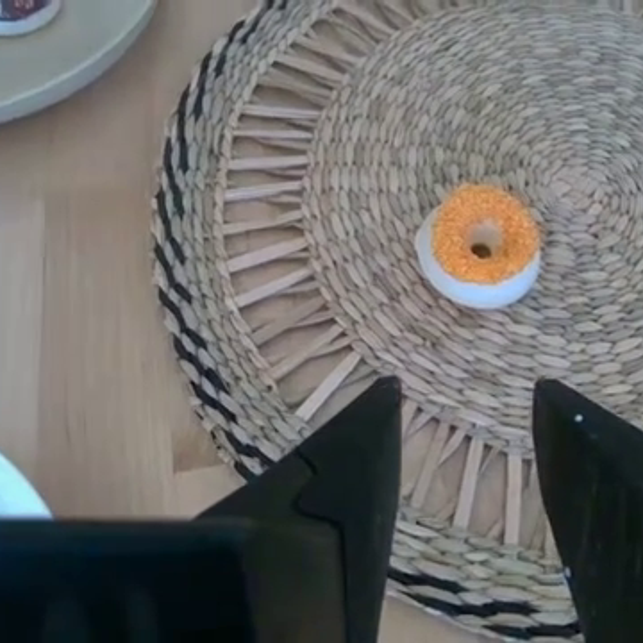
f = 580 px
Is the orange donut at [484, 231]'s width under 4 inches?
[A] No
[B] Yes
B

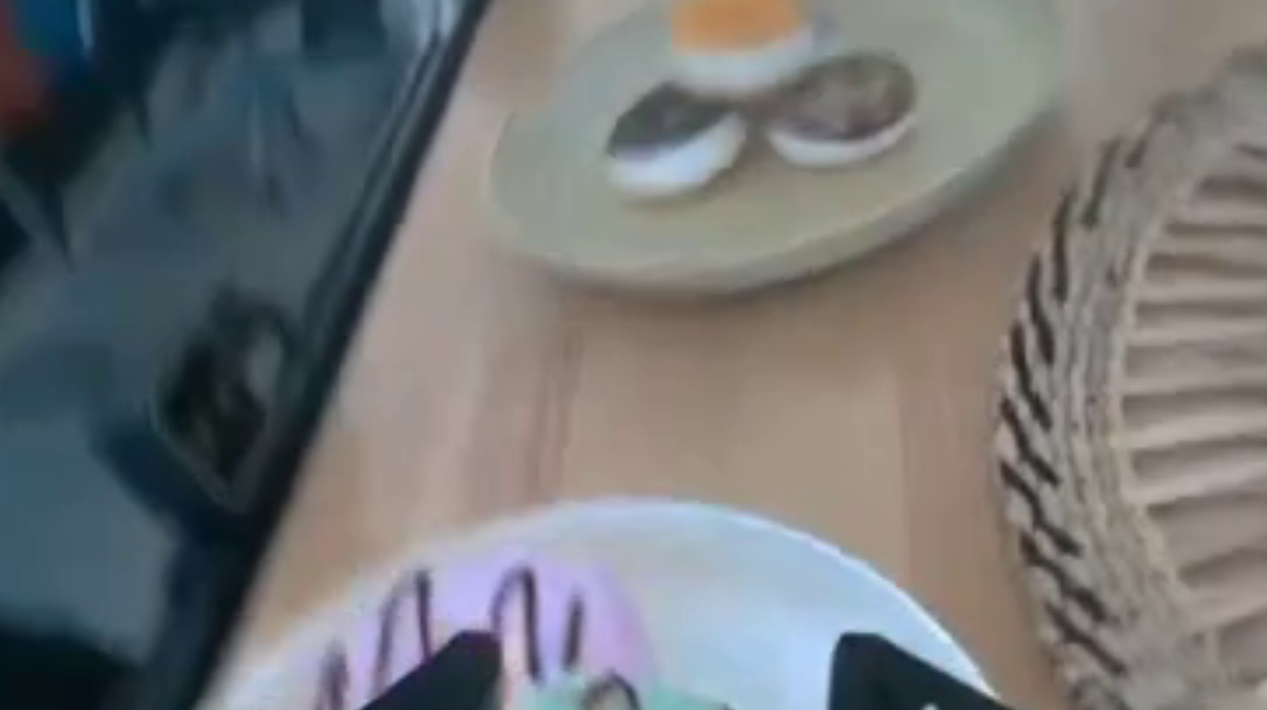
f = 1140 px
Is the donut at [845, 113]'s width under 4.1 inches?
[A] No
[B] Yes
B

